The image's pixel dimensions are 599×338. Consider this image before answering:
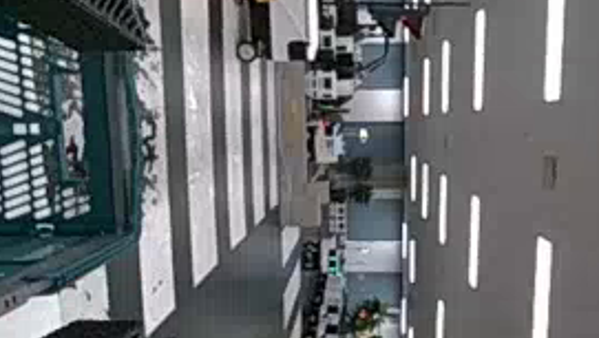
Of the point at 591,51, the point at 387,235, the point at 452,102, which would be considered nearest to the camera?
the point at 591,51

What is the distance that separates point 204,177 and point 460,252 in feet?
16.285

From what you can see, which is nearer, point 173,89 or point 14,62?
point 14,62

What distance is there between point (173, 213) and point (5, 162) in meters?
2.525

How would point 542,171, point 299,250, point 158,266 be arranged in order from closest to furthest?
1. point 158,266
2. point 542,171
3. point 299,250

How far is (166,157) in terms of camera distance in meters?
2.788

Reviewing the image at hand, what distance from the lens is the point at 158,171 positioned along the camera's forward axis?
2648mm

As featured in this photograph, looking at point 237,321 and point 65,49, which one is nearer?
point 65,49

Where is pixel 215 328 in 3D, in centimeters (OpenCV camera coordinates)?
(-64.3, 123.0, 368.3)

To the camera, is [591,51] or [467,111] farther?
[467,111]

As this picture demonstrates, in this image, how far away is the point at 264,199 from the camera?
18.331ft

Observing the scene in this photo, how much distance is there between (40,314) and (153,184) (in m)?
2.139

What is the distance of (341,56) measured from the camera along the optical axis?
951.9 cm

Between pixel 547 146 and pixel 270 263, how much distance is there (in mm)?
3484

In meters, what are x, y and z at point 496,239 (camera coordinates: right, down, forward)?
(2.229, 0.803, 5.293)

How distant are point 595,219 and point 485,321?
117.87 inches

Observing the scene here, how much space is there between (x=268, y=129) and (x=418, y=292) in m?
7.143

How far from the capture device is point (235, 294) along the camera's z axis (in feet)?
13.881

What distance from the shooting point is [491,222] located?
550.0 centimetres

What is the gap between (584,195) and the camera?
3.257m

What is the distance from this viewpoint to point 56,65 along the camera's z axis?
40.5cm

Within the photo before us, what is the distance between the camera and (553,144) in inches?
149.79

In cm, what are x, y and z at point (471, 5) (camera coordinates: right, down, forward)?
(234.7, -222.5, 646.5)
